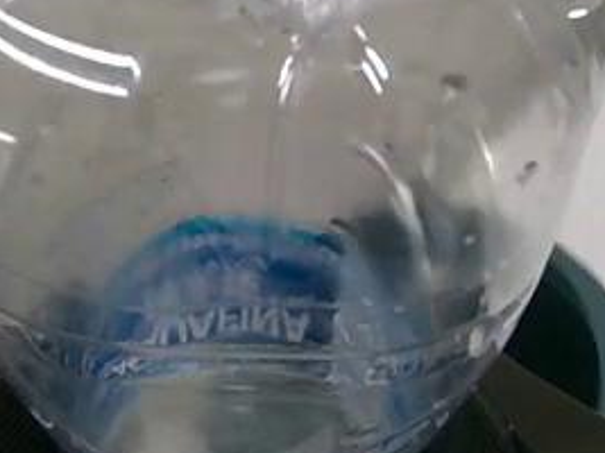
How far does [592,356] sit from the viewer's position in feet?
1.256

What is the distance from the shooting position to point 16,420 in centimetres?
10.8

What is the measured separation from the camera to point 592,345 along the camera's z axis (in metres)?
0.383

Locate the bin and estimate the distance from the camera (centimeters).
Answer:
(583, 331), 39.5 centimeters

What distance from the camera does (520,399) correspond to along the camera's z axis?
99 mm
